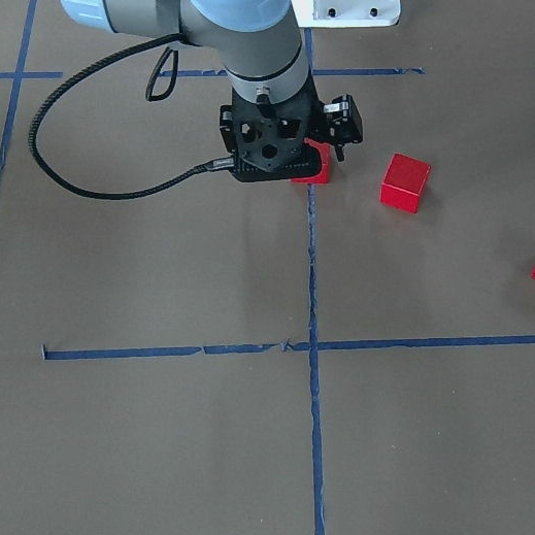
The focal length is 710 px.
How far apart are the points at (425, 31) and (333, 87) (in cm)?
16.6
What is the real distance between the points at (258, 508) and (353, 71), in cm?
59.3
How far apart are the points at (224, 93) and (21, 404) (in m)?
0.470
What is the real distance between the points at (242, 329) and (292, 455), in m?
0.158
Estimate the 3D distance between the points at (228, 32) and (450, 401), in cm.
47.5
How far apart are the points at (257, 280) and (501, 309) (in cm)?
29.9
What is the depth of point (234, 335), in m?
0.841
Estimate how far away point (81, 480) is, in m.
0.762
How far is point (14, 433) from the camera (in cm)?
78.1
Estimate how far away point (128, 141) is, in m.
0.938
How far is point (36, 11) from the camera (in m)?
1.013
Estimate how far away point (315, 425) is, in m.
0.798
